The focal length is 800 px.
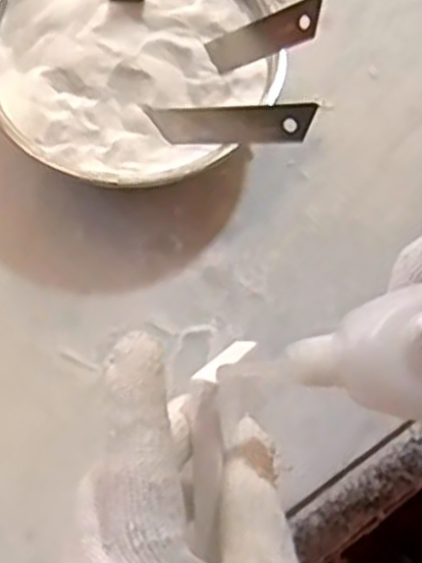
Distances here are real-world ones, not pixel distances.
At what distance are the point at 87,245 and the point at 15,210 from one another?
0.043 meters

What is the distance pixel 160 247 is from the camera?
40.2 cm

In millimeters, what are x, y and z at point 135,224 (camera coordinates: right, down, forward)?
(-39, -29, 406)

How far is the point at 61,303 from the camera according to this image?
0.387 meters

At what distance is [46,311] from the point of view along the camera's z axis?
386 millimetres

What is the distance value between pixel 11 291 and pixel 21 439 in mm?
72

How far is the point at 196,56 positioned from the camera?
1.289 ft

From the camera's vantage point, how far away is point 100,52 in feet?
1.247

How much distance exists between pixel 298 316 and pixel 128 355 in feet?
0.513

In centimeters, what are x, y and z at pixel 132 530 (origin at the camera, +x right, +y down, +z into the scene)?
(-2.3, 7.2, 23.3)

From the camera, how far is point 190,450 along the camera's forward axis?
281 millimetres

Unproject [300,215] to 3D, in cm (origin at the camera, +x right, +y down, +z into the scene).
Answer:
(4.5, -3.4, 41.1)

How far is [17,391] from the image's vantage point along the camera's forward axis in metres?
0.375

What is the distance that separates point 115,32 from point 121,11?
0.014m

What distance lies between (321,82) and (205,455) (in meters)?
0.239

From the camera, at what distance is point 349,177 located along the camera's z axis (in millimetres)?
420

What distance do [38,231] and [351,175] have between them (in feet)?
0.539

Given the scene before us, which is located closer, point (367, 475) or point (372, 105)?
point (367, 475)

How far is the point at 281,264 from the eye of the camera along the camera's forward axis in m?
0.402
